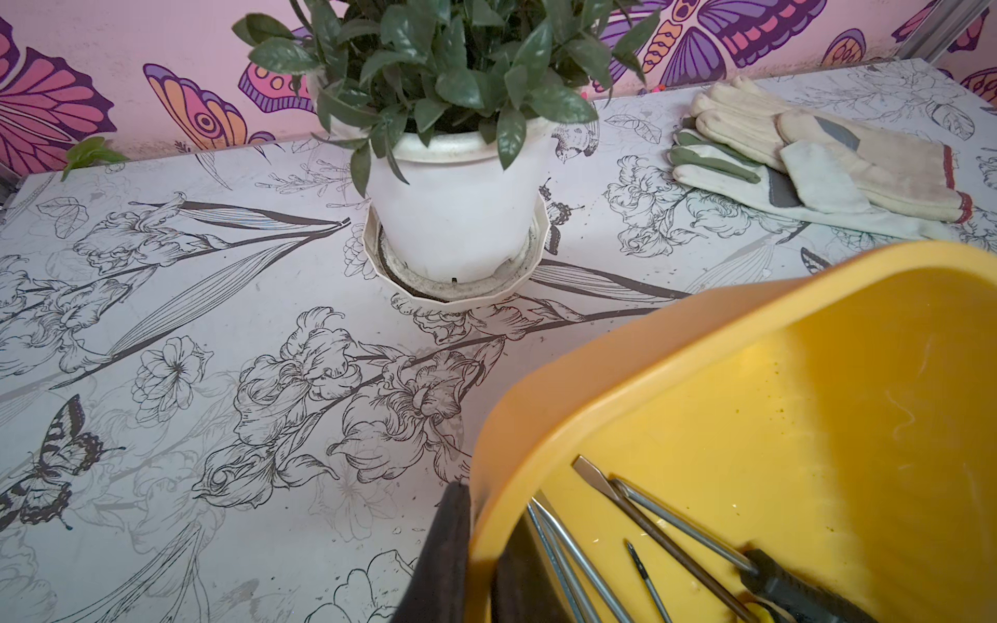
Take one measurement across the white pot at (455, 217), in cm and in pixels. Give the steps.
Actual size ≈ 11.3 cm
Edges: (378, 214), (536, 196)
Apparent size = √((536 − 378)² + (214 − 196)²) = 159 px
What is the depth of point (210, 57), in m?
0.359
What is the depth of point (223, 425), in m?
0.247
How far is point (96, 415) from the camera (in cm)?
25.1
